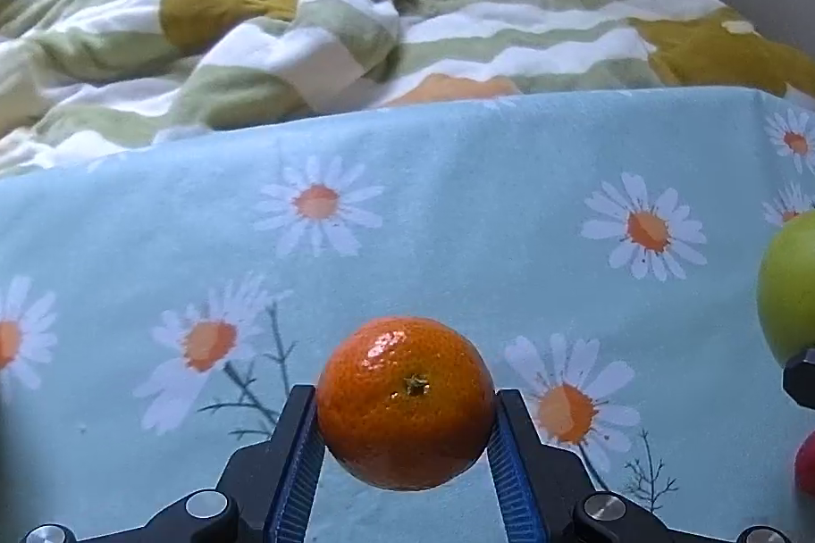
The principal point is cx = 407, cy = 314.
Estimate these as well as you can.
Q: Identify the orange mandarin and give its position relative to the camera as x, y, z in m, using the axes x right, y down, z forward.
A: (0.000, 0.025, 0.098)
